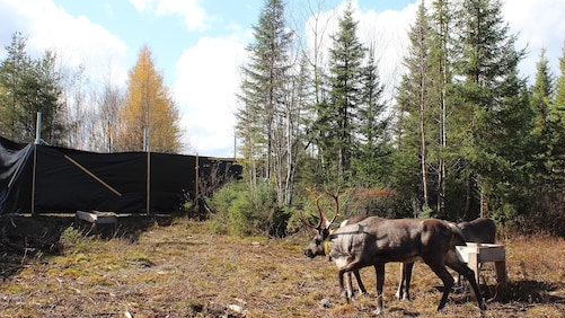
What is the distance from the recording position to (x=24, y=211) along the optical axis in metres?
13.6

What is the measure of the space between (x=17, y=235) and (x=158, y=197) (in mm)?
6776

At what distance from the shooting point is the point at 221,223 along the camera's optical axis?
14.4 metres

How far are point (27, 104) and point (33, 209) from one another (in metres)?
11.3

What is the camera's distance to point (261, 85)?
2128 cm

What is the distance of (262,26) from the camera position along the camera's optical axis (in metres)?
21.2

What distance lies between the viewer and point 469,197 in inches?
616

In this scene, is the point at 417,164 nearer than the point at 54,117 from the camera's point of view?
Yes

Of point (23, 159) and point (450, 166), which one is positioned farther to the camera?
point (450, 166)

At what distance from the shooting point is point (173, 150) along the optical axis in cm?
3147

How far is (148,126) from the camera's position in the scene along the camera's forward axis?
3037cm

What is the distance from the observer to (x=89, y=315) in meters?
5.69

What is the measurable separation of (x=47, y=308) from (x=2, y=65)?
70.6 ft

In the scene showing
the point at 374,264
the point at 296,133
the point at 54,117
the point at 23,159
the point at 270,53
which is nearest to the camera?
the point at 374,264

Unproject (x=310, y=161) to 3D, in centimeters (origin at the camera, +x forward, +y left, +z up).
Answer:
(1801, -104, -10)

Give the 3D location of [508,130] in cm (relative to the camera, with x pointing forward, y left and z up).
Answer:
(1549, -718, 92)

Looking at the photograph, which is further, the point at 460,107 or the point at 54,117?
the point at 54,117

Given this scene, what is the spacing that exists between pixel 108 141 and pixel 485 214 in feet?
81.9

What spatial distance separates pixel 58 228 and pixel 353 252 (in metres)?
9.08

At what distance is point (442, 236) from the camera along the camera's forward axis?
6.46m

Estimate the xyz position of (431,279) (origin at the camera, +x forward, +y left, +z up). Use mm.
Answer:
(8337, -2533, -2040)

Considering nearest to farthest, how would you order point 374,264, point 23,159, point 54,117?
point 374,264 → point 23,159 → point 54,117

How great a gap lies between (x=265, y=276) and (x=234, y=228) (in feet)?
17.4
